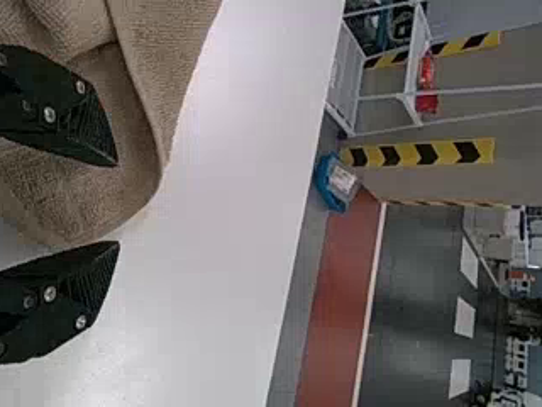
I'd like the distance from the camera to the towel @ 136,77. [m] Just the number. 0.20
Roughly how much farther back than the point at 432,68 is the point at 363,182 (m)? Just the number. 0.62
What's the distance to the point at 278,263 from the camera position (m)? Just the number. 0.36
